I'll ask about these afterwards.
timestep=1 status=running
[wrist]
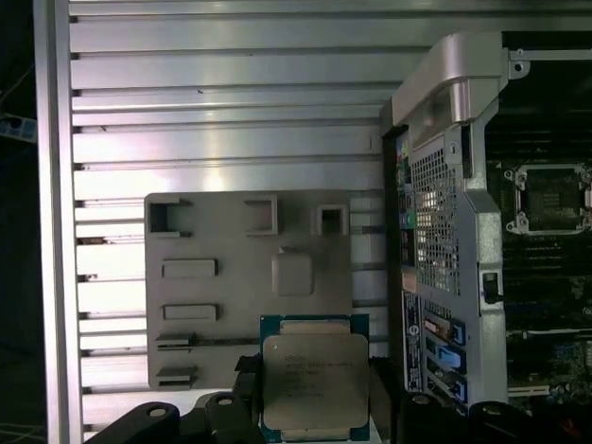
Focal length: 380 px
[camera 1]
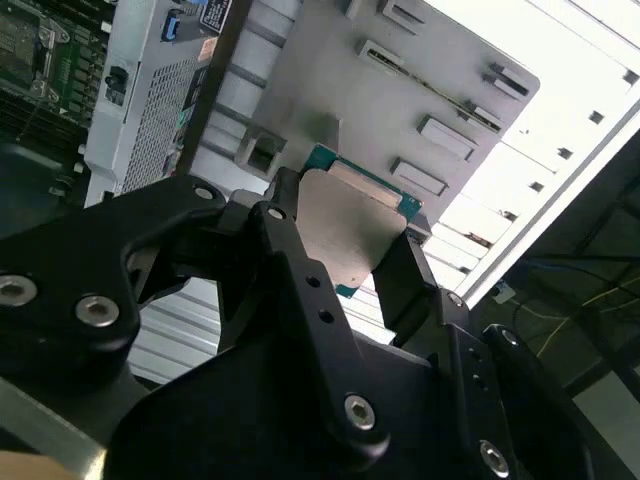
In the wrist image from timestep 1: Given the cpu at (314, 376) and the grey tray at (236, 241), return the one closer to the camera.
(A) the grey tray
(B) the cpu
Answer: (B)
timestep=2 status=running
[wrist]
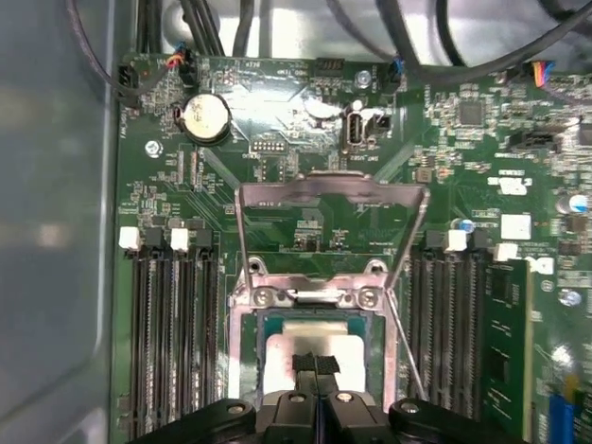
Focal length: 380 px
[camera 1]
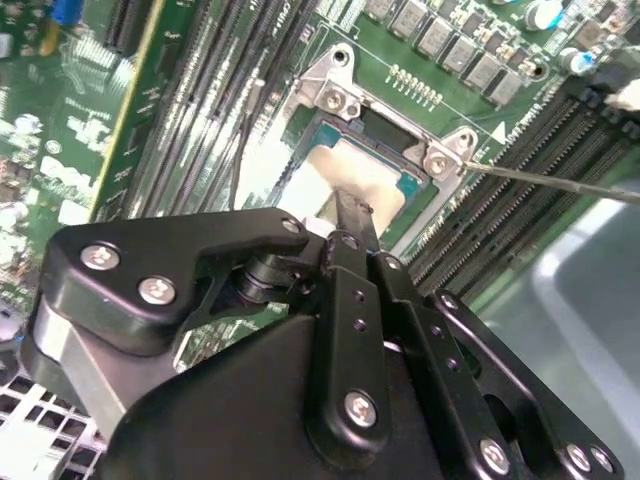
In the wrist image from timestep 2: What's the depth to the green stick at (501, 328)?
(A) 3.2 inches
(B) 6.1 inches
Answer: (B)
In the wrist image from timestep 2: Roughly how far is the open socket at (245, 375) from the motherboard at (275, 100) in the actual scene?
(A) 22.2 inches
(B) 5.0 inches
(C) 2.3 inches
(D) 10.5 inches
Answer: (B)
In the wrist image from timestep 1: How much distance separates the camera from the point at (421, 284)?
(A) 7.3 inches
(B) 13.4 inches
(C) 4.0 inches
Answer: (B)
